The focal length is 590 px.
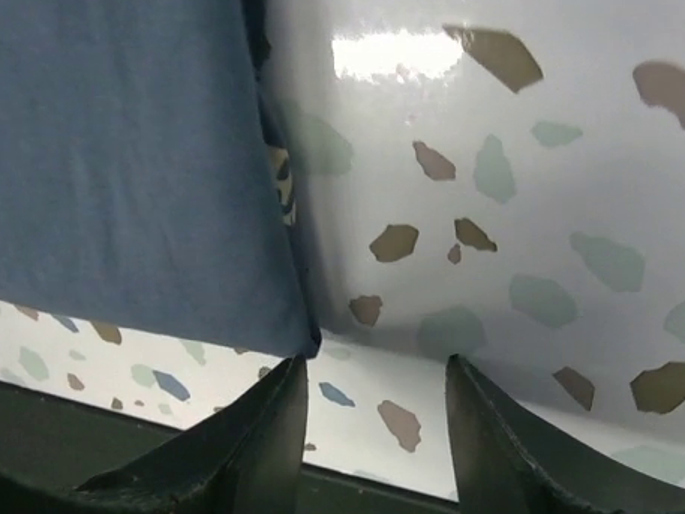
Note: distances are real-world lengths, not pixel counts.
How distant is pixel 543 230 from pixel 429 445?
81 mm

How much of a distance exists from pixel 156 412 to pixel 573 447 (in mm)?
181

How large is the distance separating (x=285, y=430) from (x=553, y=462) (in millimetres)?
54

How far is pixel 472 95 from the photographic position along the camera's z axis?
0.357 ft

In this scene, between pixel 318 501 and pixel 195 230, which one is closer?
pixel 195 230

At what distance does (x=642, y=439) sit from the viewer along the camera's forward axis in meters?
0.132

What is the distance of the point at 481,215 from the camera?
121 mm

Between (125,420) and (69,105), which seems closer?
(69,105)

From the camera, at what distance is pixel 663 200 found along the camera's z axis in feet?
0.336

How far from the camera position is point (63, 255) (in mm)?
172

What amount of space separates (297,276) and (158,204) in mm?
37

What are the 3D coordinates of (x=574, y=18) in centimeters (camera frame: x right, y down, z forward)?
(3.7, -3.8, 9.5)

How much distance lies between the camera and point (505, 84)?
105 mm

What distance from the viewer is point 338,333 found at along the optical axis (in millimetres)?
159

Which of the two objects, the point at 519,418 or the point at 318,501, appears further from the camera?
the point at 318,501

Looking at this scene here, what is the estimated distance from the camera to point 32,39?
0.141 m

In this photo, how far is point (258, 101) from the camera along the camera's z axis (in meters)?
0.128

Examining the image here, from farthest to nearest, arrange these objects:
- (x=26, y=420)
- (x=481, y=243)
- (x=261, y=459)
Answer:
(x=26, y=420), (x=481, y=243), (x=261, y=459)

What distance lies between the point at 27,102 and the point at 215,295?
0.065m

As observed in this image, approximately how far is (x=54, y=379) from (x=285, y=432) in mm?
176

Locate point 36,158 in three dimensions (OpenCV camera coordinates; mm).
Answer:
(-79, -25, 159)

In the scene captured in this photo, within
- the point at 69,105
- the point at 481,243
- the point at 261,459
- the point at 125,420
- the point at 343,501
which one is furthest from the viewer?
the point at 125,420

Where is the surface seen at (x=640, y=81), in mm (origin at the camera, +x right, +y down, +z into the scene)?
(49, -29, 95)
